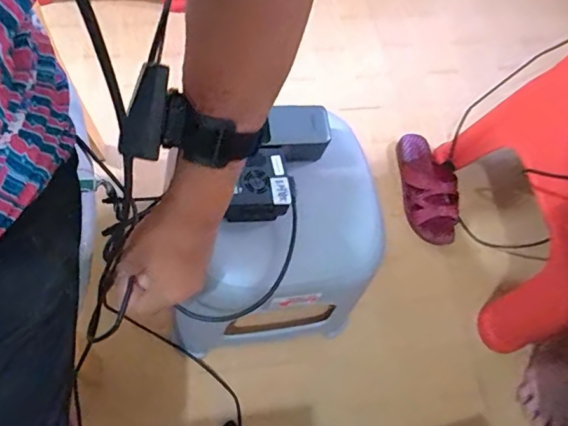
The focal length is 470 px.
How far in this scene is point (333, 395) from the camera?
79.9 centimetres

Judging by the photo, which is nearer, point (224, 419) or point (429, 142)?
point (224, 419)

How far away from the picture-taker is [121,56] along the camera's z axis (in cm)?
88.8

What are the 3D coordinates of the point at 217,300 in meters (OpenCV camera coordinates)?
(-0.078, 0.100, 0.536)

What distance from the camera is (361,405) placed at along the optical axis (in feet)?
2.598

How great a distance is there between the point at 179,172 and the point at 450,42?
1008 mm

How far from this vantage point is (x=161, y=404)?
72.7 centimetres

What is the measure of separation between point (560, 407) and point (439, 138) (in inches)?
21.00

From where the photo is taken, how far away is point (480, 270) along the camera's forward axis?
0.918 m

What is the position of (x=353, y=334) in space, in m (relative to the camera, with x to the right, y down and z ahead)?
(0.117, 0.211, 0.843)

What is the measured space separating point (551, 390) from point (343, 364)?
0.345m

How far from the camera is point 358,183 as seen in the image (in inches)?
24.12

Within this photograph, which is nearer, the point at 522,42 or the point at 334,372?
the point at 334,372

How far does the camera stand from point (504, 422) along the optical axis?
82.5cm

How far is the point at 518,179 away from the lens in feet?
3.306

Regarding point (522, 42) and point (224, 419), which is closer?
point (224, 419)

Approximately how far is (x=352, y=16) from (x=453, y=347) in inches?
30.24

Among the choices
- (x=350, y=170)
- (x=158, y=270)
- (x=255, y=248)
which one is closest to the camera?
(x=158, y=270)

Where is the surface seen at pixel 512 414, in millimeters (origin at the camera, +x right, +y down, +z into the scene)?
(371, 333, 836)

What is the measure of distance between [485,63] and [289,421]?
0.884 meters

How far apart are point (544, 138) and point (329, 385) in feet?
1.670

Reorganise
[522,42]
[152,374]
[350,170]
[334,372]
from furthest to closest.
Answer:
[522,42] > [334,372] > [152,374] > [350,170]

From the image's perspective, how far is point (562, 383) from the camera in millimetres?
840
